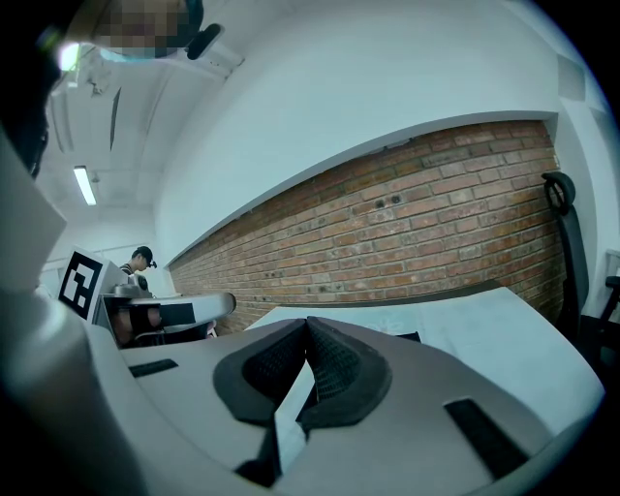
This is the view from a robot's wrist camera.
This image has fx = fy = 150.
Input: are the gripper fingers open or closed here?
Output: Closed, tips together
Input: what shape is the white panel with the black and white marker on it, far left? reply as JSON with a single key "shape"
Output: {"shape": "square"}
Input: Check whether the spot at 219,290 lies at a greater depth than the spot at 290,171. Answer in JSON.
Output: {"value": true}
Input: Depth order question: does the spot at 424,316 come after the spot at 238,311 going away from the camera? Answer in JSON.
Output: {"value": false}
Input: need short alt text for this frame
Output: Fisheye gripper view of a room with a brick wall
